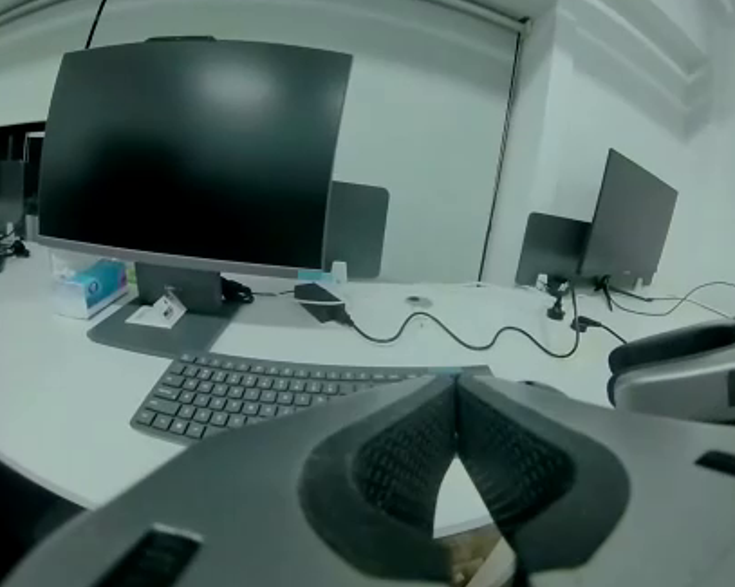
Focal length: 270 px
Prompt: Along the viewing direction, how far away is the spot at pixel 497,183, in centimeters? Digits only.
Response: 89.0

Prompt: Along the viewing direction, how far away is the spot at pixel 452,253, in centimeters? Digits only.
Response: 99.7

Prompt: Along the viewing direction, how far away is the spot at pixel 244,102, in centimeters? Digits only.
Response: 31.4

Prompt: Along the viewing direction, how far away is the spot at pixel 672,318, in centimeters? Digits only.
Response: 53.6

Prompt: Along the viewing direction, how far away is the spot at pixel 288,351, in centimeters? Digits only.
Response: 43.3

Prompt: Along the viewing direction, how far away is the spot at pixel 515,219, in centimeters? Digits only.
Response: 79.8

